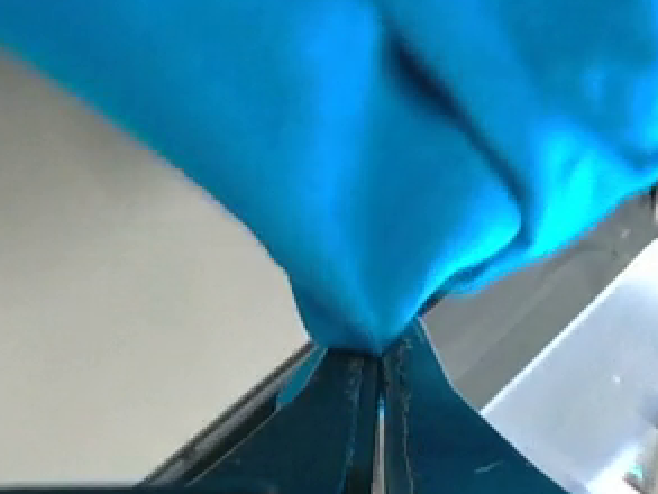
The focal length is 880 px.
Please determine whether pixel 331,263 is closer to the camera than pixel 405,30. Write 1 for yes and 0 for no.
1
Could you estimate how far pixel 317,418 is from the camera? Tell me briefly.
Pixel 317,418 has a depth from the camera of 0.098 m.
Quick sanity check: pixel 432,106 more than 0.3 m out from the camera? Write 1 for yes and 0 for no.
0
